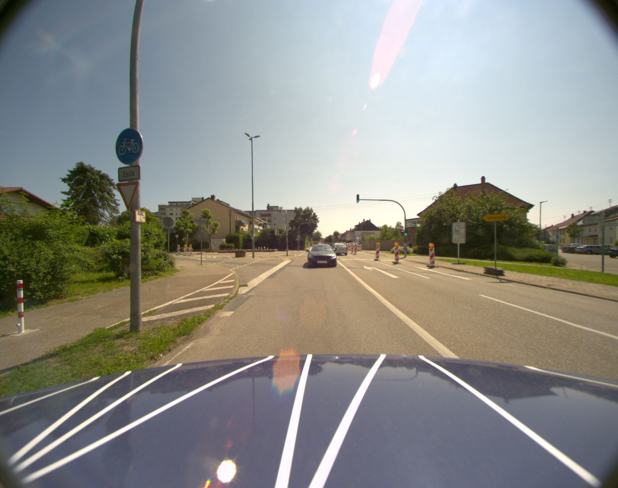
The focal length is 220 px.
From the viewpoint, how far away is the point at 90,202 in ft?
61.3

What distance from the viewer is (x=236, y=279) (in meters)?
10.3

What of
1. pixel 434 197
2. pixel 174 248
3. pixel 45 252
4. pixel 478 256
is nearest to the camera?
pixel 45 252

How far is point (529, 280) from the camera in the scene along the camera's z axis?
945 cm

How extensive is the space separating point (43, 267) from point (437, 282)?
12.8m

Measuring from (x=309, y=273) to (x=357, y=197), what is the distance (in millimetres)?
14128

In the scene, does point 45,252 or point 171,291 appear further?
point 171,291

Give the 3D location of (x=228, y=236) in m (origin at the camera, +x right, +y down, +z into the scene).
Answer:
(-17.70, -2.11, 46.69)

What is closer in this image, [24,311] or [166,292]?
[24,311]

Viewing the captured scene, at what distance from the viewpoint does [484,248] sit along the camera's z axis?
2265 centimetres

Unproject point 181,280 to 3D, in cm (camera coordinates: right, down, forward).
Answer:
(-590, 155, 995)

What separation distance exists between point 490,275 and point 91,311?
1488 cm

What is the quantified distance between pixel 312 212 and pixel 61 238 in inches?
1909

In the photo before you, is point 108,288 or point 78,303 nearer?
point 78,303

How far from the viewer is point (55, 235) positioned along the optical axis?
20.1 feet

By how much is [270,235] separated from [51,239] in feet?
137

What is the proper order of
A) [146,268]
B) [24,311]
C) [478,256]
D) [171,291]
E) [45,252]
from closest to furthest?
1. [24,311]
2. [45,252]
3. [171,291]
4. [146,268]
5. [478,256]

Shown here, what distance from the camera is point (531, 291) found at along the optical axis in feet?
26.1

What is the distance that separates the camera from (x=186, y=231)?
4250 cm

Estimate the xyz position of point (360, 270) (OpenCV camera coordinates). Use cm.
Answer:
(295, 143, 1267)

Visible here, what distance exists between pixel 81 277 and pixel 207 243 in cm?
4320

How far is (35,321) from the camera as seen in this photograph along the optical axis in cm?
482

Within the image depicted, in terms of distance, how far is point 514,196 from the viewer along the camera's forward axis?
31543 mm
